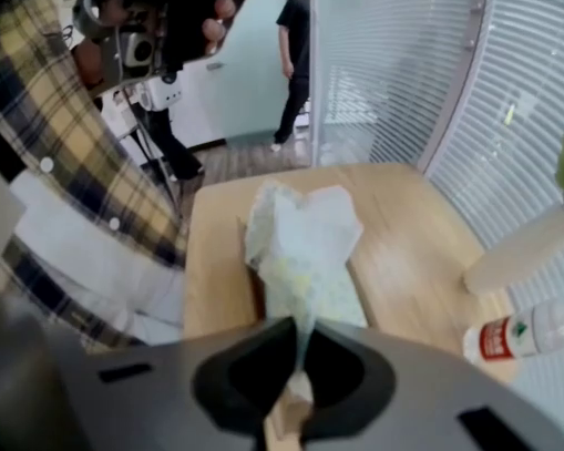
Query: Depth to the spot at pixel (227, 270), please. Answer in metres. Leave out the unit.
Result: 0.25
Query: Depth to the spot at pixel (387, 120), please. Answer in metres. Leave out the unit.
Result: 0.50
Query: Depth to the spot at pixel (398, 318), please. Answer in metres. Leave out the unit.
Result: 0.19
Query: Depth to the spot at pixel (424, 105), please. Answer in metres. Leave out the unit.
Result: 0.32
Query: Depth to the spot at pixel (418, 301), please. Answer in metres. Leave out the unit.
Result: 0.20
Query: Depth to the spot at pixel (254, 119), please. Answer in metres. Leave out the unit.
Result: 1.98
